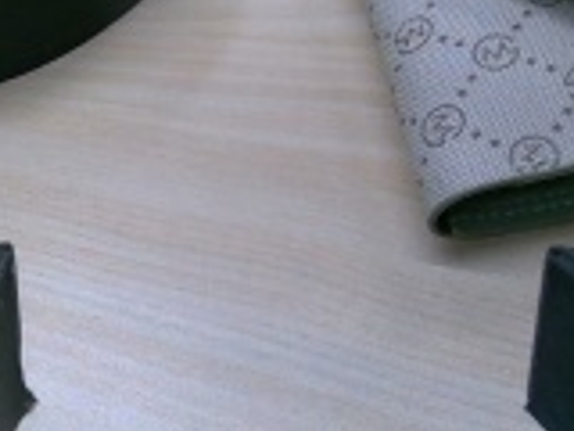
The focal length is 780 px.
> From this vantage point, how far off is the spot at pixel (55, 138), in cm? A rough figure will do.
I'd say 19 cm.
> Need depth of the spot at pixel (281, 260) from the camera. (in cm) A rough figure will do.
I'd estimate 16 cm.
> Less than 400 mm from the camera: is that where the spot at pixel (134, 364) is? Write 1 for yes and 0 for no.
1
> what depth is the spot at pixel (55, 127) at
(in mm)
Close to 196 mm.
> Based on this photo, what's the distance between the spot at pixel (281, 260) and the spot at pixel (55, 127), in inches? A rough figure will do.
Approximately 3 in.
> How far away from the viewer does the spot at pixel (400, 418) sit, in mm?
About 142 mm from the camera.
